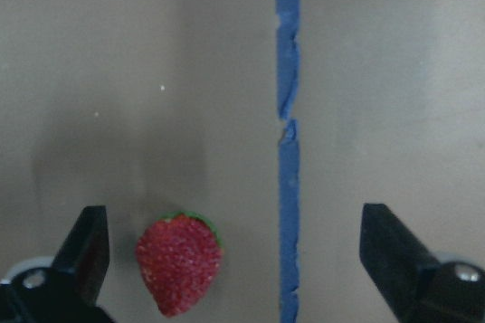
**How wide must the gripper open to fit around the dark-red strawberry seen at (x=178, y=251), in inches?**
1.3 in

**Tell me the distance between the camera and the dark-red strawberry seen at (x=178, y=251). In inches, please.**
6.1 in

